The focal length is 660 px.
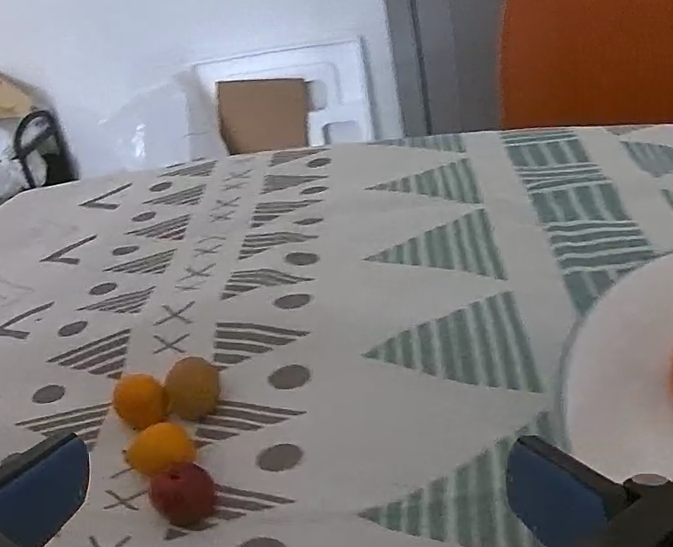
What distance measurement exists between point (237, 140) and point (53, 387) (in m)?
1.503

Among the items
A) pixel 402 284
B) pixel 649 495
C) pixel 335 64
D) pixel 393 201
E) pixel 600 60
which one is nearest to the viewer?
pixel 649 495

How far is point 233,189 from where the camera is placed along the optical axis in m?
0.483

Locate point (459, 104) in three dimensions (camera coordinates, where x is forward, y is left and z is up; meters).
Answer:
(1.680, -0.323, 0.440)

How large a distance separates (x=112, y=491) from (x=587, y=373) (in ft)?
0.633

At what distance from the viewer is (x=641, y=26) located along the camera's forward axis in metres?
0.648

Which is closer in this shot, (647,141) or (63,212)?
(647,141)

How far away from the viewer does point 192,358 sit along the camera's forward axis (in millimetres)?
291

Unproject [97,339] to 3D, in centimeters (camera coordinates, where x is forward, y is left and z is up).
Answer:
(33.7, 12.7, -3.5)

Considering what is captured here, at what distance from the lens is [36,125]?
1.749m

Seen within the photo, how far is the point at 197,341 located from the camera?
32.7cm

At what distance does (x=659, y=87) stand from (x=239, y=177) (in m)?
0.486

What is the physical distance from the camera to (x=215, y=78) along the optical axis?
5.619 ft

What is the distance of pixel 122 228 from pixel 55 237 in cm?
6.0

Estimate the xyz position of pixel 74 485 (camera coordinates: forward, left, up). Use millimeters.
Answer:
(112, 48, -39)

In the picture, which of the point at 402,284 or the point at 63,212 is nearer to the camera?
the point at 402,284

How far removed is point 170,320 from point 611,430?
22.4cm

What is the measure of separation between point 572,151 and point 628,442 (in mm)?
287

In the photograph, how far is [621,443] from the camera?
8.16 inches

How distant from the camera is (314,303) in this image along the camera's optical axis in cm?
33.6

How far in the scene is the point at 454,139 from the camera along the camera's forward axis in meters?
0.494

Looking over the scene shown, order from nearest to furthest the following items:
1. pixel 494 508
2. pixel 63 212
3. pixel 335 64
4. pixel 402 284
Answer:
1. pixel 494 508
2. pixel 402 284
3. pixel 63 212
4. pixel 335 64

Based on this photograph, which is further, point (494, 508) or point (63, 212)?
point (63, 212)
